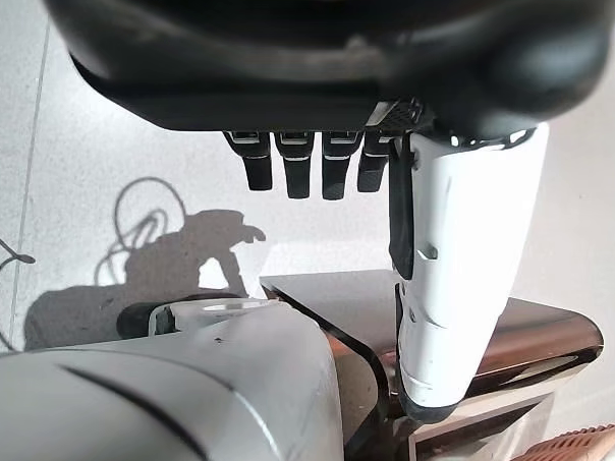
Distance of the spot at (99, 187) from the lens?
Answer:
0.503 metres
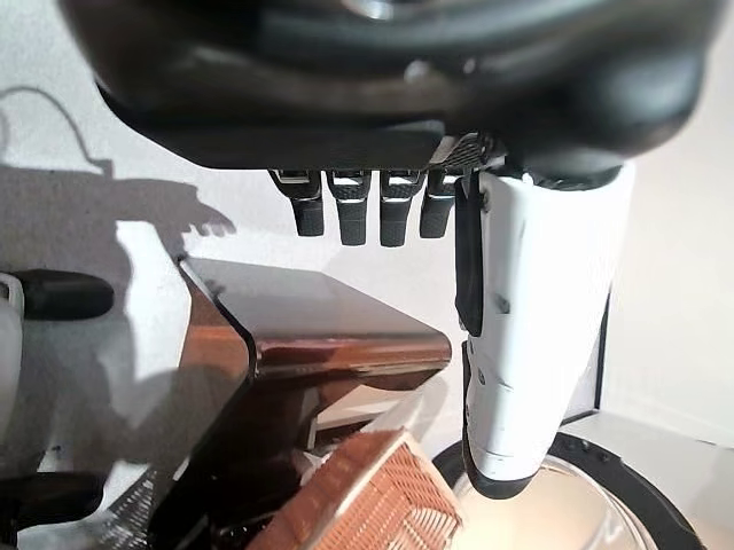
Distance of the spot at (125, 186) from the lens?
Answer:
0.536 metres
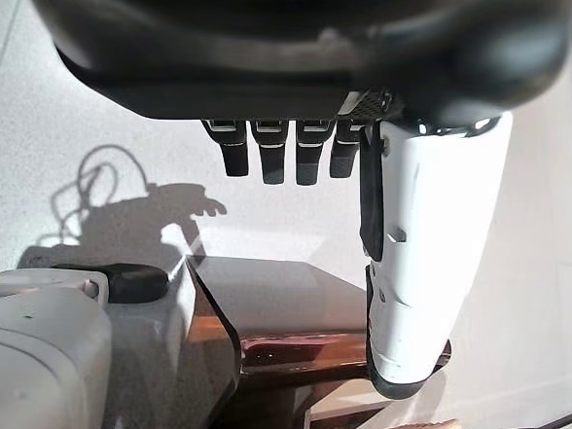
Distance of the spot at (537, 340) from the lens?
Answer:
0.984 metres
